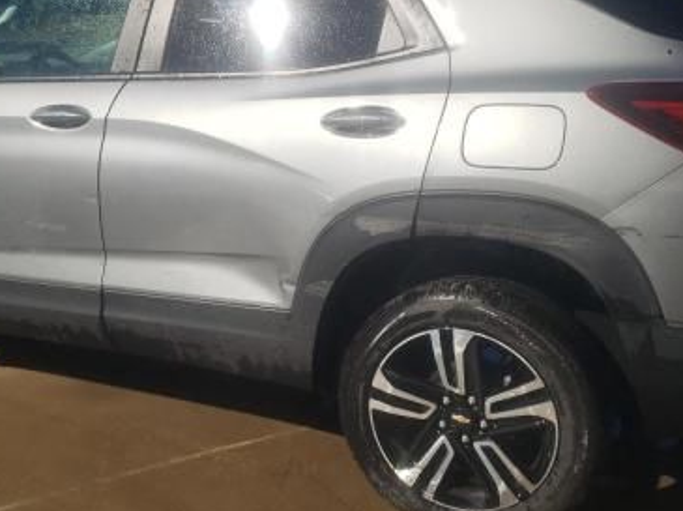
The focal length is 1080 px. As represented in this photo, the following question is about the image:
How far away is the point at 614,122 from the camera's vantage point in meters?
2.79

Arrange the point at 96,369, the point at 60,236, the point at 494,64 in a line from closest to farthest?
1. the point at 494,64
2. the point at 60,236
3. the point at 96,369

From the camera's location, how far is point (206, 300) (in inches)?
133

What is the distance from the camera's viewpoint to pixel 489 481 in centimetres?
307

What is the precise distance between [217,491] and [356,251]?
93 centimetres

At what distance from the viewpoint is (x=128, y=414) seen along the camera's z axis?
3.93m

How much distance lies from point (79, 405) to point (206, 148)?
50.4 inches

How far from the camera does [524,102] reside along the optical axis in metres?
2.88

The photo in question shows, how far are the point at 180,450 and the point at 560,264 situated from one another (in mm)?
1504

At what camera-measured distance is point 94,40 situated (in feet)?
12.1

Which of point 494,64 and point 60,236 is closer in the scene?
point 494,64

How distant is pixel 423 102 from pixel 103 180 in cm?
110

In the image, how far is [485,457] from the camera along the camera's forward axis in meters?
3.05

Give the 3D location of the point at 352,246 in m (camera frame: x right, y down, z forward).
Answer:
(0.03, -0.03, 3.09)

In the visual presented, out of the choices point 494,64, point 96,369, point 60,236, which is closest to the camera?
point 494,64

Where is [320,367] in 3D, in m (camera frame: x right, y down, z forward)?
(-0.07, 0.35, 3.37)

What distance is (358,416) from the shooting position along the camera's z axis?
3.21 m

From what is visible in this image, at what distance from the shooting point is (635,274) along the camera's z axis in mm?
2802

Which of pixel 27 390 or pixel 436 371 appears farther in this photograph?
pixel 27 390

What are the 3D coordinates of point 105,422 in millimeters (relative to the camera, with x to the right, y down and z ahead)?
(-855, 604, 3861)

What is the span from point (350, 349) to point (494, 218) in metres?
0.63

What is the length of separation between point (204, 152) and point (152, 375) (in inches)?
52.7

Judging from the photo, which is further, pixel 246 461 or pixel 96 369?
pixel 96 369
